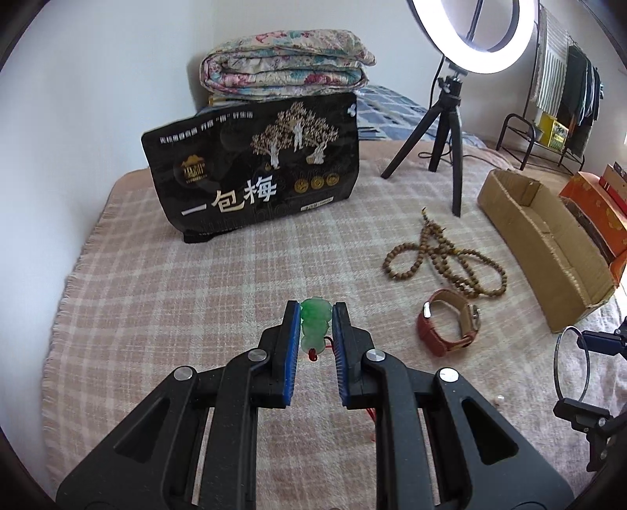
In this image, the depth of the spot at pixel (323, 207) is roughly 31.7 centimeters.
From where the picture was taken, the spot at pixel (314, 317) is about 11.8 centimeters away.
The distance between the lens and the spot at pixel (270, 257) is 25.5 centimeters.
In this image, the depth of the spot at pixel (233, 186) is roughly 24.7 centimeters.
